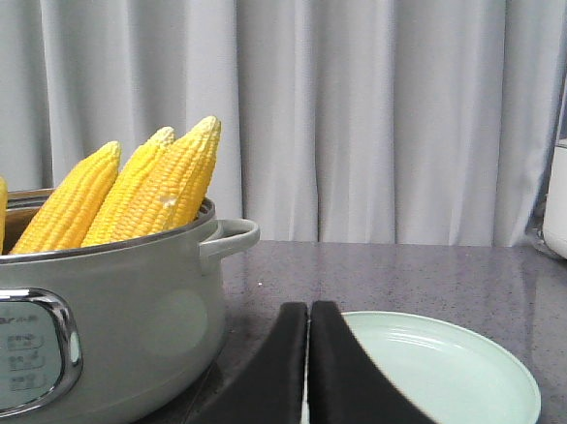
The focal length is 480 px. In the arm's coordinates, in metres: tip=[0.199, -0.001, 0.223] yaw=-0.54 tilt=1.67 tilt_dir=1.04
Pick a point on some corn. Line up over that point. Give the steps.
Corn: at (59, 227)
Going straight down, the gripper lands: below the image
Offset right in the image ≈ -0.203 m
Offset up in the image ≈ 0.282 m
Image right, in the arm's axes = (cos(yaw), sin(yaw)) = (cos(-0.54), sin(-0.54)) = (0.858, -0.514)
Image up, in the arm's axes = (-sin(yaw), cos(yaw)) = (0.514, 0.858)
Move = offset right * image right + offset up * image up = -0.203 * (0.858, -0.514) + 0.282 * (0.514, 0.858) = (-0.029, 0.346) m
Goal = tip + move = (0.199, -0.001) + (-0.029, 0.346) = (0.170, 0.345) m
Distance to move = sqrt((-0.029)^2 + 0.346^2) = 0.347 m
Lined up already (within 0.02 m)? 0.347 >= 0.02, so no
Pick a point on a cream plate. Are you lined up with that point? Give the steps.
Cream plate: at (479, 392)
Going straight down, the gripper lands: below the image
Offset right in the image ≈ 0.136 m
Offset up in the image ≈ 0.204 m
Image right, in the arm's axes = (cos(yaw), sin(yaw)) = (cos(-0.54), sin(-0.54)) = (0.858, -0.514)
Image up, in the arm's axes = (-sin(yaw), cos(yaw)) = (0.514, 0.858)
Move = offset right * image right + offset up * image up = 0.136 * (0.858, -0.514) + 0.204 * (0.514, 0.858) = (0.222, 0.105) m
Goal = tip + move = (0.199, -0.001) + (0.222, 0.105) = (0.421, 0.104) m
Distance to move = sqrt(0.222^2 + 0.105^2) = 0.246 m
Lined up (within 0.02 m)? 0.246 >= 0.02, so no
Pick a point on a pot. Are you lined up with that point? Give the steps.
Pot: at (110, 326)
Going straight down, the gripper lands: below the image
Offset right in the image ≈ -0.113 m
Offset up in the image ≈ 0.156 m
Image right, in the arm's axes = (cos(yaw), sin(yaw)) = (cos(-0.54), sin(-0.54)) = (0.858, -0.514)
Image up, in the arm's axes = (-sin(yaw), cos(yaw)) = (0.514, 0.858)
Move = offset right * image right + offset up * image up = -0.113 * (0.858, -0.514) + 0.156 * (0.514, 0.858) = (-0.017, 0.192) m
Goal = tip + move = (0.199, -0.001) + (-0.017, 0.192) = (0.182, 0.191) m
Distance to move = sqrt((-0.017)^2 + 0.192^2) = 0.193 m
Lined up (within 0.02 m)? 0.193 >= 0.02, so no
